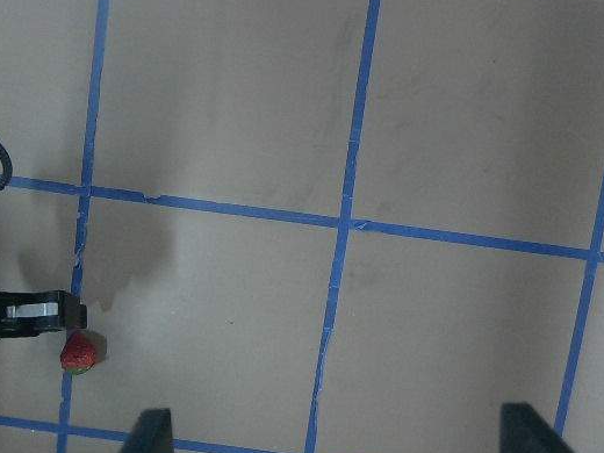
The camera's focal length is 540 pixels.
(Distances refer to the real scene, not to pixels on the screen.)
The straight-line distance between the spot at 369,50 and the spot at 16,79 is 12.7 inches.
The distance between the lens and the spot at 369,50 is 19.2 inches.
In this image, the depth of the spot at 16,79 is roughly 19.2 inches.
Seen from the camera, the spot at 325,428 lies at a depth of 20.8 inches.
